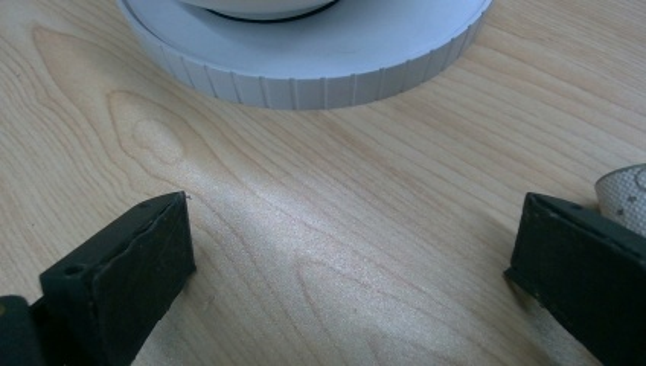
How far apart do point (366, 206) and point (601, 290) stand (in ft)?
0.19

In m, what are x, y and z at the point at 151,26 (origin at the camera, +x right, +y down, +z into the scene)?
(-0.065, -0.059, 0.124)

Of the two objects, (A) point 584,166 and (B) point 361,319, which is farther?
(A) point 584,166

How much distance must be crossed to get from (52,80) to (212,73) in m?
0.07

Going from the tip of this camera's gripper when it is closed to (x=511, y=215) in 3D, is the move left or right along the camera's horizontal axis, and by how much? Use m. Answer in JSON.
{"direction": "right", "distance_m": 0.050}

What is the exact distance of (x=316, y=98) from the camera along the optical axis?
0.12m

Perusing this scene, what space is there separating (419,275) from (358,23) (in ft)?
0.30

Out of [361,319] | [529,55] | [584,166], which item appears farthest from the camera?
[529,55]

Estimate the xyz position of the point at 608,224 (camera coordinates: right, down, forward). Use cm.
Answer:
(5.6, 0.8, 6.4)

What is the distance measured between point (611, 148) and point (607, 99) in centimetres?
2.3

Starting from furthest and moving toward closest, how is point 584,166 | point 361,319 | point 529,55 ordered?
1. point 529,55
2. point 584,166
3. point 361,319

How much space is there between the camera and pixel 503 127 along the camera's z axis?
0.12 meters

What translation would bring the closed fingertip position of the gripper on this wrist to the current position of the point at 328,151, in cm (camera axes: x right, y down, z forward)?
(-0.7, -1.7, 0.1)

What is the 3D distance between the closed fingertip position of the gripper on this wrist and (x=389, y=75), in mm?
46

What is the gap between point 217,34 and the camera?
12.3 centimetres

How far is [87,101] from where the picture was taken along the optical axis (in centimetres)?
12.5

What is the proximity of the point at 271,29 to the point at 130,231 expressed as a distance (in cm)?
9.1

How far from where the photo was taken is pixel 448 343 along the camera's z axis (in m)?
0.09

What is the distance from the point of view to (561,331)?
0.287 feet

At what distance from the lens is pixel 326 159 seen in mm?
112

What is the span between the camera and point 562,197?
105mm

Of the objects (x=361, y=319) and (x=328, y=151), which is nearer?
(x=361, y=319)

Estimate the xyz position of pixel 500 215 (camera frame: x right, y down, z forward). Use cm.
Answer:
(5.5, 1.0, 10.2)

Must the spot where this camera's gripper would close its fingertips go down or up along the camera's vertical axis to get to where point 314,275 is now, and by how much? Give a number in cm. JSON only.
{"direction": "down", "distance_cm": 2.0}

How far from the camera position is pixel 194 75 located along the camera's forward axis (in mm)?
120

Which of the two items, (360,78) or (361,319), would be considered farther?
(360,78)

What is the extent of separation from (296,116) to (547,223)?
83 millimetres
